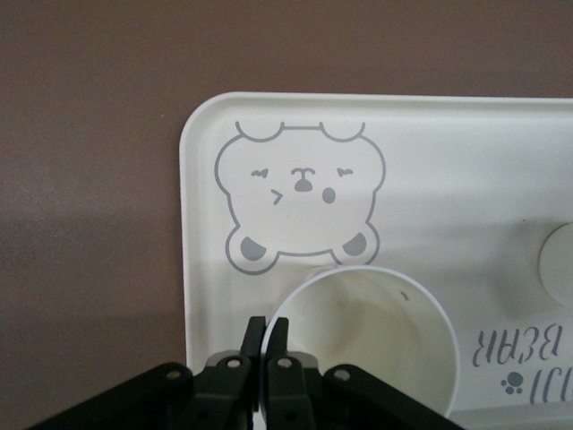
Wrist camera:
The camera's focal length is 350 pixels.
How far away does the spot at [147, 296] sit from the point where this was shot in inches? Number only.
=> 7.9
How far away does the tray seen at [448, 178] sit from the point where this was shot in inches? Number only.
=> 8.6
How far away does the spot at [347, 140] sit from the point where this was shot in inches? Number only.
=> 8.3
How far away does the spot at [517, 144] sit from the point where this was shot in inches? Number only.
=> 8.8
How far away does the spot at [291, 185] sit from the point where this was shot in inches? Number only.
=> 8.1
How far away does the spot at [522, 383] sit from the point where this was shot in inches? Number only.
=> 9.0
Check: the spot at [500, 183] nearer than 20in to camera?
=> Yep
Length of the straight line joining the tray seen at [448, 178] and the spot at [500, 183] in inches? Number only.
=> 1.4
